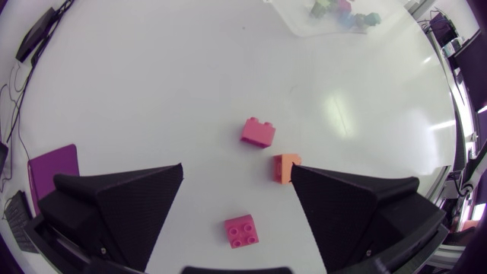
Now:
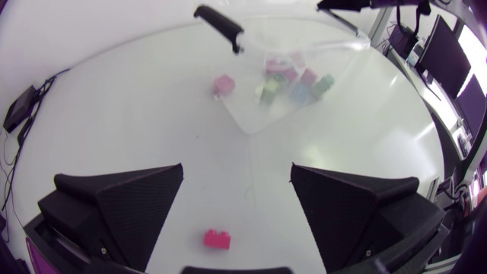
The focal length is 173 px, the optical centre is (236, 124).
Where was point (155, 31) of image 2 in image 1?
out of view
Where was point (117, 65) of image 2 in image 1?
out of view
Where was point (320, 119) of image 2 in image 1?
[364, 49]
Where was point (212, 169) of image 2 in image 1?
[258, 58]
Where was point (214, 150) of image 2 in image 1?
[261, 41]
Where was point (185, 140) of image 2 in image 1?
[230, 28]
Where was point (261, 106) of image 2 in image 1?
[310, 18]
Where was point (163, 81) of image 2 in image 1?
out of view
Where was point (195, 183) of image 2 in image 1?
[237, 69]
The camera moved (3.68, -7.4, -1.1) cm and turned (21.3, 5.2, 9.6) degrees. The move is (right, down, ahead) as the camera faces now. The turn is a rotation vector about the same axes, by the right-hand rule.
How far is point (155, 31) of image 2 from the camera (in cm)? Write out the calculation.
In image 1: out of view, so can't triangulate
Depth by eye ≈ 49.6 cm
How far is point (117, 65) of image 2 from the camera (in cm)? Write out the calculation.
In image 1: out of view, so can't triangulate
Depth by eye ≈ 39.2 cm
